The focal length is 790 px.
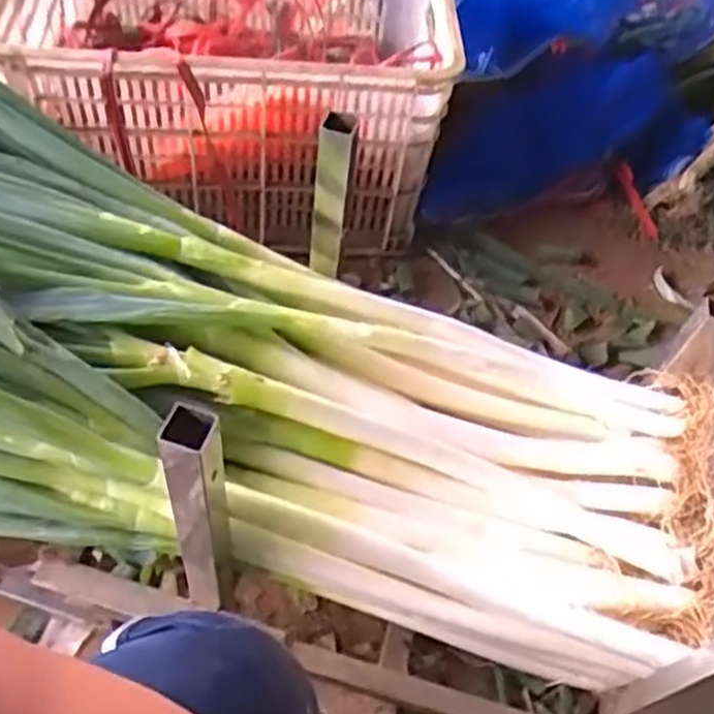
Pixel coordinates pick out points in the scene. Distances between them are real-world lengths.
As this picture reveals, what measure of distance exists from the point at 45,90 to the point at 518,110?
0.64 m

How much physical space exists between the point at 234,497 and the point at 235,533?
3.8cm

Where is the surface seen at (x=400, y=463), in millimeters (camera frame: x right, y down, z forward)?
(33, 81, 612)

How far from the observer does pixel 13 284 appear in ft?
1.78

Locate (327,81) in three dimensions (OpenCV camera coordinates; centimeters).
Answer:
(-3.2, -29.3, 83.4)

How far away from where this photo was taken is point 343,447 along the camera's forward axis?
0.60 metres

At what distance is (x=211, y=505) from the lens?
0.55 m

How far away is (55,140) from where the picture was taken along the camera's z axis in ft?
2.06

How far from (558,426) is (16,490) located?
43.5 cm

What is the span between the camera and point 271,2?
1007mm

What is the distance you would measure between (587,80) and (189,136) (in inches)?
21.95

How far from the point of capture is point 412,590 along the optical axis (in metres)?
0.57

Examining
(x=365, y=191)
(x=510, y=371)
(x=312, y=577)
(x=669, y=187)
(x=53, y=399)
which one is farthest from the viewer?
(x=669, y=187)

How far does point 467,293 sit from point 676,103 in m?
0.58

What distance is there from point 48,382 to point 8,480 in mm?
87

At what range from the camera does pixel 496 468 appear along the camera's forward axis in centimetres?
63.6

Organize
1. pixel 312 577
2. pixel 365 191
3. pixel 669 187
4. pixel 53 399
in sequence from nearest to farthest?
pixel 53 399, pixel 312 577, pixel 365 191, pixel 669 187

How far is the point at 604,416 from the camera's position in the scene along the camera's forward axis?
0.69 m

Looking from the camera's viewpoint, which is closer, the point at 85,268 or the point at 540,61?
the point at 85,268

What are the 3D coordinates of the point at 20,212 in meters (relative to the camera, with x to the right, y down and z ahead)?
(-0.250, -0.107, 0.581)

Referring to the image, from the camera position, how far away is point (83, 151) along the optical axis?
63.5 cm

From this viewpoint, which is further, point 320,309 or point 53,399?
point 320,309

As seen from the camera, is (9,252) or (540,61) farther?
(540,61)
